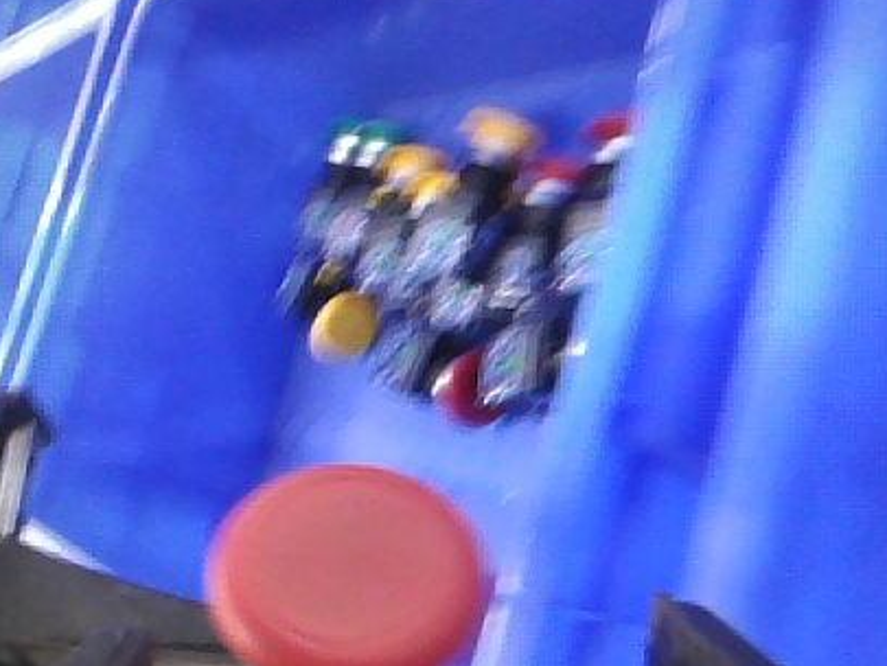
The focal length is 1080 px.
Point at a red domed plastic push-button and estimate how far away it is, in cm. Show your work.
Position in the image: (347, 572)
Edge pixels: (209, 592), (485, 572)
Apparent size = sqrt((485 - 209)**2 + (592 - 572)**2) = 277 px
Actual size ~ 3.8 cm
Depth = focal length * actual size / apparent size = 1080 * 3.8 / 277 = 14.8 cm
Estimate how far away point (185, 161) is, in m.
0.62
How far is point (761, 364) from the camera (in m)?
0.22
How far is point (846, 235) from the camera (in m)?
0.22
